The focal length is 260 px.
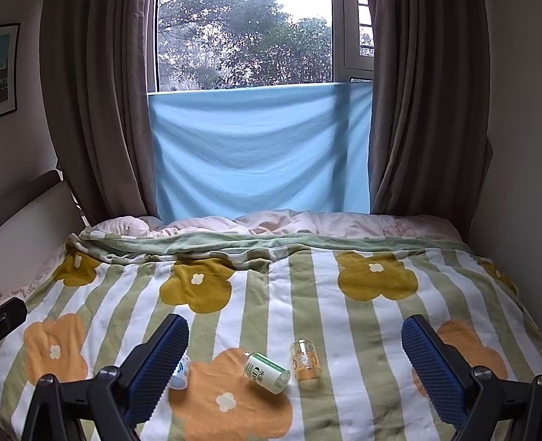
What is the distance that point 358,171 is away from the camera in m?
1.160

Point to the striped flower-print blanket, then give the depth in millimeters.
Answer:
[377, 399], 402 millimeters

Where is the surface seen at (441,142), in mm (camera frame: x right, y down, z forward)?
(689, -343, 868)

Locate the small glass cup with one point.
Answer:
(304, 359)

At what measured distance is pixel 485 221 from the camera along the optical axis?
2.923ft

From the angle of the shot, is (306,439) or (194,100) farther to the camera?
(194,100)

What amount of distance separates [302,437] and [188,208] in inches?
45.69

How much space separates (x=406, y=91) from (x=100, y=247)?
1254mm

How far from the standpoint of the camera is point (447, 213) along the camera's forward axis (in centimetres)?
102.1

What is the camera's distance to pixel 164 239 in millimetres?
908

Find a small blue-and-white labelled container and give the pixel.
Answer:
(180, 372)

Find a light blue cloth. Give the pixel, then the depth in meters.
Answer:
(259, 151), 1.166 meters

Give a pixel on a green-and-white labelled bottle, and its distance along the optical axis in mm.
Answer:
(266,372), 449 mm

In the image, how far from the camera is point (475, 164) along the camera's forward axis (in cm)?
85.1

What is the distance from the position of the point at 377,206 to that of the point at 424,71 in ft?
2.058

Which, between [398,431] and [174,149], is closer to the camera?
[398,431]

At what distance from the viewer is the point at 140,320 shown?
63.8 centimetres

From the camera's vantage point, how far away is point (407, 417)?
0.356 m

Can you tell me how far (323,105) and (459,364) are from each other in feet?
3.750

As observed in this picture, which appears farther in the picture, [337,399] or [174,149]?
[174,149]

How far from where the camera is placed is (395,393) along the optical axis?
1.334 feet

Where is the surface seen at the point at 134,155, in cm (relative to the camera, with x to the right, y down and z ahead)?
(-59.6, -29.3, 99.7)
